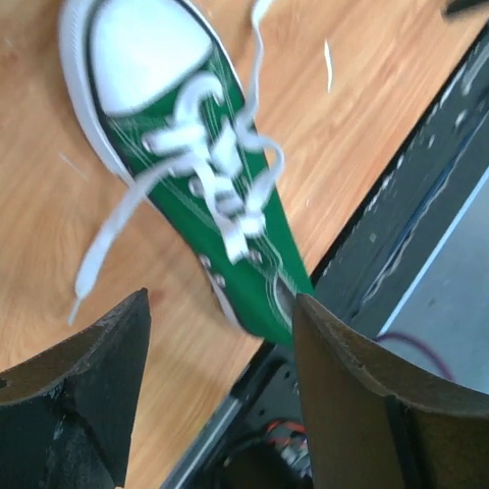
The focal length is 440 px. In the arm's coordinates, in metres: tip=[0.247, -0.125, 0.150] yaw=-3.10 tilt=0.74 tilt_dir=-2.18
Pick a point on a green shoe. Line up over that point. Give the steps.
Green shoe: pixel (164, 112)
Going straight down, the gripper lands at: (115, 216)
Error right in the picture ≈ 0.020 m
Error up in the picture ≈ 0.058 m
Picture right, in the arm's axes = (cos(yaw), sin(yaw)) = (cos(-3.10), sin(-3.10)) = (-0.999, -0.042)
Picture up, in the arm's axes = (-sin(yaw), cos(yaw)) = (0.042, -0.999)
Move = error right × picture right + error up × picture up = 0.020 × (-0.999, -0.042) + 0.058 × (0.042, -0.999) = (-0.018, -0.059) m
New position = tip + move = (0.247, -0.125) + (-0.018, -0.059) = (0.229, -0.184) m
Length of the move = √((-0.018)² + (-0.059)²) = 0.062 m
Lined up to begin with (within 0.02 m)? 0.062 ≥ 0.02, so no
